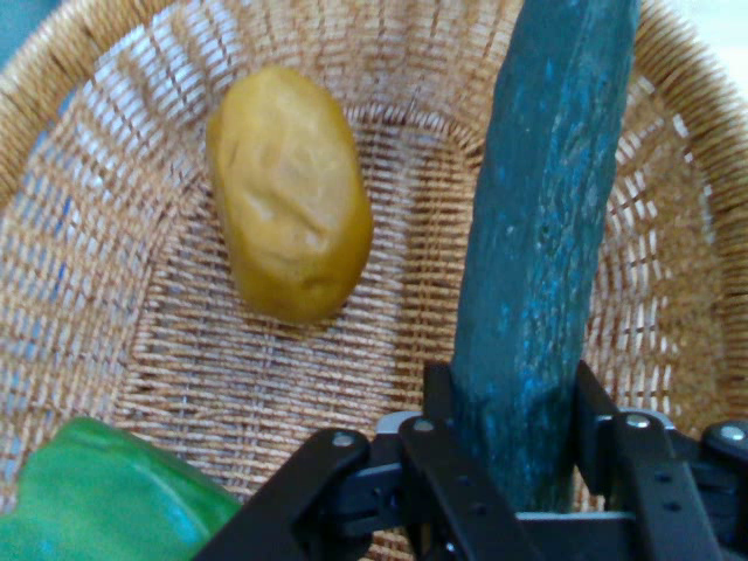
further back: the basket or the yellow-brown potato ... the basket
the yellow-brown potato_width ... 5.0 cm
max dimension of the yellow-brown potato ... 8.8 cm
